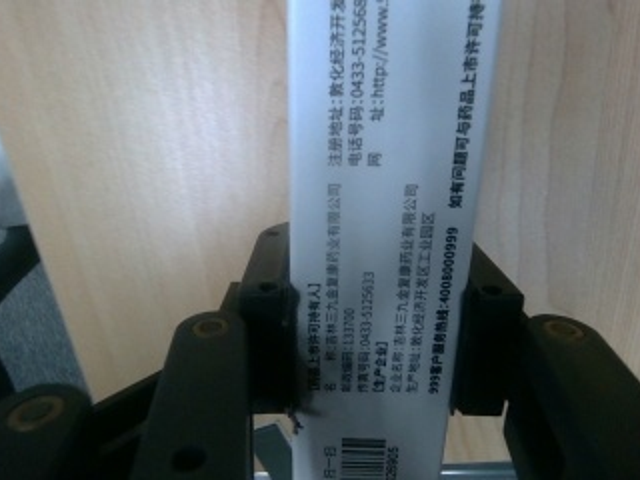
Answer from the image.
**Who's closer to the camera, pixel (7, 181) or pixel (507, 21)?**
pixel (507, 21)

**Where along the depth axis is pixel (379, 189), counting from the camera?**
around 2.7 inches

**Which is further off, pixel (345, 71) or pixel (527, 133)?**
pixel (527, 133)

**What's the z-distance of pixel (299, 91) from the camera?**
around 2.5 inches

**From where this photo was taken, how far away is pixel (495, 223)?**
around 7.7 inches

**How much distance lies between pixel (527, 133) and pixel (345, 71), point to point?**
around 5.8 inches

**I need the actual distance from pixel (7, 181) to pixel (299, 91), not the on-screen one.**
around 10.7 inches

